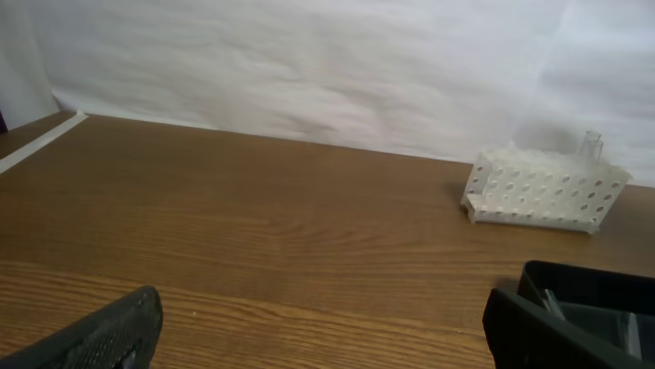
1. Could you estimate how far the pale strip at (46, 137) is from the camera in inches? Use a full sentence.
Seen from the camera, the pale strip at (46, 137) lies at a depth of 22.0 inches.
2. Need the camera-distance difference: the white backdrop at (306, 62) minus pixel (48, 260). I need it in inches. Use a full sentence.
The depth of the white backdrop at (306, 62) minus the depth of pixel (48, 260) comes out to 9.7 inches.
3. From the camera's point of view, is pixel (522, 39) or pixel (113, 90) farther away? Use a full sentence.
When pixel (113, 90) and pixel (522, 39) are compared by camera distance, the farther is pixel (113, 90).
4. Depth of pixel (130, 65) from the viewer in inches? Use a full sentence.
Pixel (130, 65) sits 24.2 inches from the camera.
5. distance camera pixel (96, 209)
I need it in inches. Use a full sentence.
Relative to the camera, pixel (96, 209) sits at a depth of 15.9 inches.
